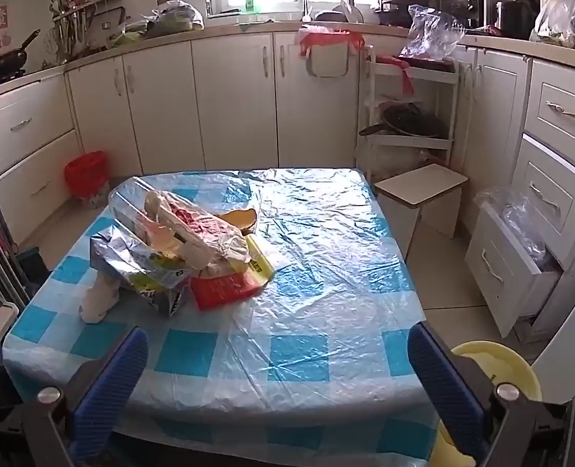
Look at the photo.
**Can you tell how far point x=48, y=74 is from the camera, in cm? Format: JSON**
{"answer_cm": 109}

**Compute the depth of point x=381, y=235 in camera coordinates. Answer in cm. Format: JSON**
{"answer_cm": 45}

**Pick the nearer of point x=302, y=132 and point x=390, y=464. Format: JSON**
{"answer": "point x=390, y=464"}

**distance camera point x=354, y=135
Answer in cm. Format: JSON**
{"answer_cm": 140}

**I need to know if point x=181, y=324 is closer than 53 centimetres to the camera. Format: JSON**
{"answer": true}

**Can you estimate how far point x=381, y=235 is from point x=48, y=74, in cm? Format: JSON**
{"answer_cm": 166}

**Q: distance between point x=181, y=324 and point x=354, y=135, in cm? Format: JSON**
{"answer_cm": 128}

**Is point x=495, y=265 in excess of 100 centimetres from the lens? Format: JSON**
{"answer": false}

